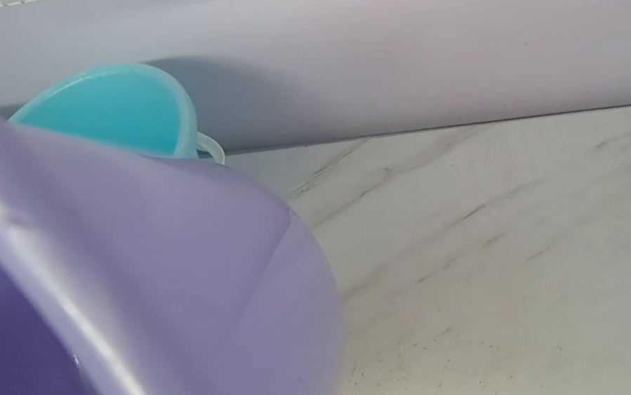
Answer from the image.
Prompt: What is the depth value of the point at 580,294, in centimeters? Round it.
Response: Its depth is about 44 cm.

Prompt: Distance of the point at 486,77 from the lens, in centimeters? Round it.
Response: Close to 55 cm.

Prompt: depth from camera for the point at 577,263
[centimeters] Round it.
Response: Close to 46 cm.

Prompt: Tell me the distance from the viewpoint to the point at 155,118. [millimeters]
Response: Roughly 450 mm.

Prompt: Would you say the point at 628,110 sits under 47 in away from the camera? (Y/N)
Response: Y

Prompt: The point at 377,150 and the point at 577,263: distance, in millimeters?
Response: Best guess: 238 mm.

